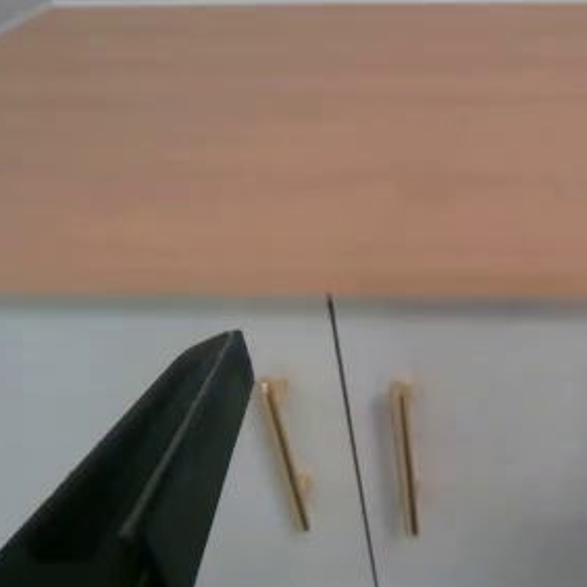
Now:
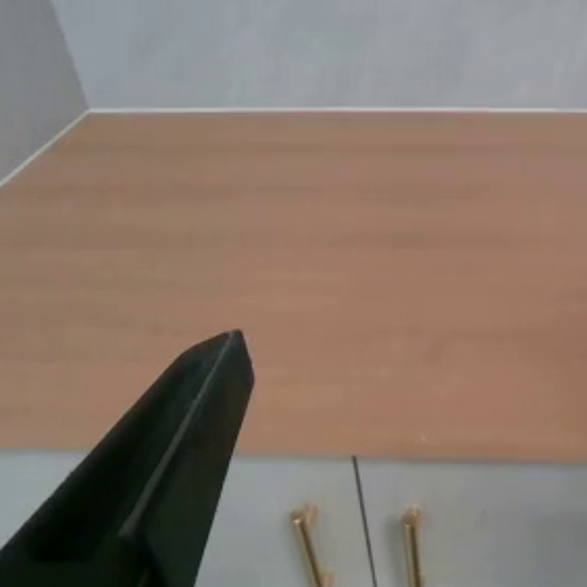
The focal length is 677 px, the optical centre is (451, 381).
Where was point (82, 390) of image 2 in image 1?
[1, 227]
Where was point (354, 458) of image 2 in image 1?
[331, 301]
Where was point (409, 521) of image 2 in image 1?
[397, 395]
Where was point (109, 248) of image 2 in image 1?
[57, 108]
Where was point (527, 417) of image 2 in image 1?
[540, 245]
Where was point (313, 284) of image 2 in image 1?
[287, 133]
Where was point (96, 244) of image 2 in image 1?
[43, 104]
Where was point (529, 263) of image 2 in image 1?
[541, 115]
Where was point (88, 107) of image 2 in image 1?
out of view
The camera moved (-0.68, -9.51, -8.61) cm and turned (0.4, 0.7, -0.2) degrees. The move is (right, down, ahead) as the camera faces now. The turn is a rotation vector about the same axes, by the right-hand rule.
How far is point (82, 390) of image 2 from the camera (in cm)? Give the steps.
Same point in image 1: (1, 227)
Lens distortion: small
Corrected for the turn = (1, 227) rotated by (-0.4, -0.7, 0.2) degrees = (-10, 229)
Shift in y = 229 − 390 = -161 px
Pixels from centre = 229 − 381 = -152 px
Depth = (focal length × move down − pixels from centre × move ahead) ÷ shift = (677 × (-9.51) − (-152) × (-8.61)) ÷ (-161) = (-6438.27 − 1308.72) ÷ (-161) = -7746.99 ÷ (-161) = 48.1 cm
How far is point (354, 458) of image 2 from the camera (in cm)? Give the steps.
Same point in image 1: (331, 301)
Lens distortion: small
Corrected for the turn = (331, 301) rotated by (-0.4, -0.7, 0.2) degrees = (323, 305)
Shift in y = 305 − 458 = -153 px
Pixels from centre = 305 − 381 = -76 px
Depth = (focal length × move down − pixels from centre × move ahead) ÷ shift = (677 × (-9.51) − (-76) × (-8.61)) ÷ (-153) = (-6438.27 − 654.36) ÷ (-153) = -7092.63 ÷ (-153) = 46.4 cm
